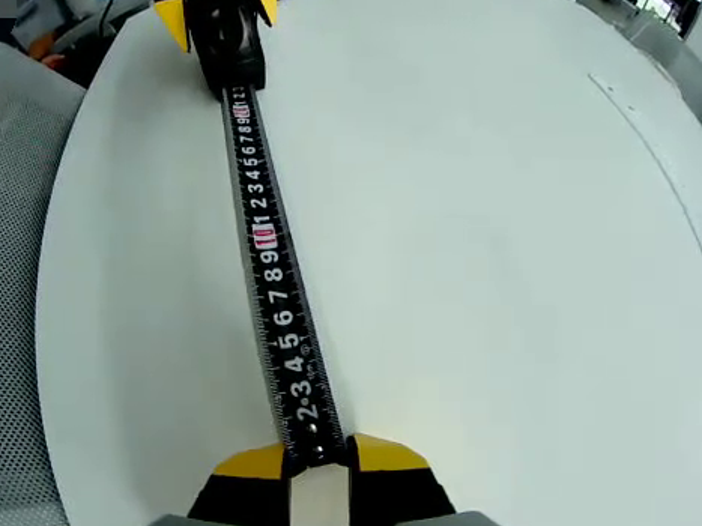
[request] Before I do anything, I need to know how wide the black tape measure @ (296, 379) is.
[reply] 2.3 centimeters.
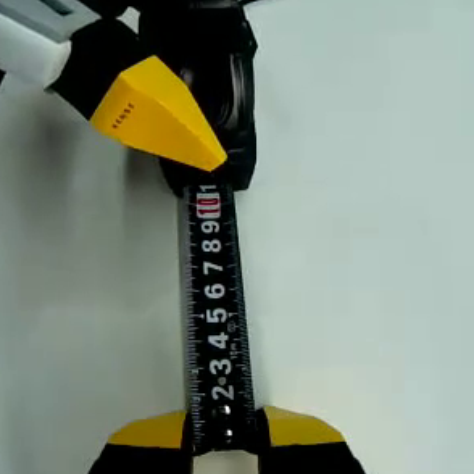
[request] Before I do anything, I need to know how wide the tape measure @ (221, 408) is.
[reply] 2.2 centimeters.
